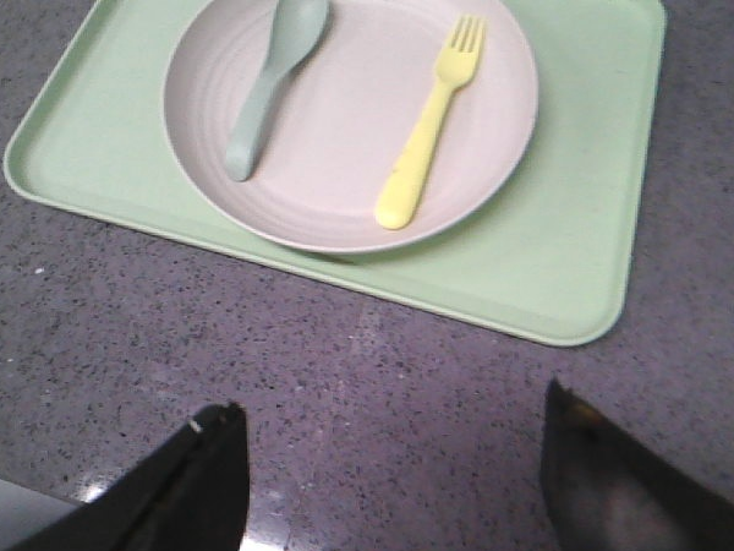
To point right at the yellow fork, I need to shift 5 centimeters right and 7 centimeters up.
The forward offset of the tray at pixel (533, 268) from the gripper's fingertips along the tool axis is 23 centimeters.
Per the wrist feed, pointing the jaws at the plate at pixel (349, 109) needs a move up.
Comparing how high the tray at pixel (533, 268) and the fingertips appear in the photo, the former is higher.
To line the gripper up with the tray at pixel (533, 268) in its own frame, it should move 8 centimeters right and 4 centimeters down.
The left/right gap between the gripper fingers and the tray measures 8 centimeters right.
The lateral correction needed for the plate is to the left.
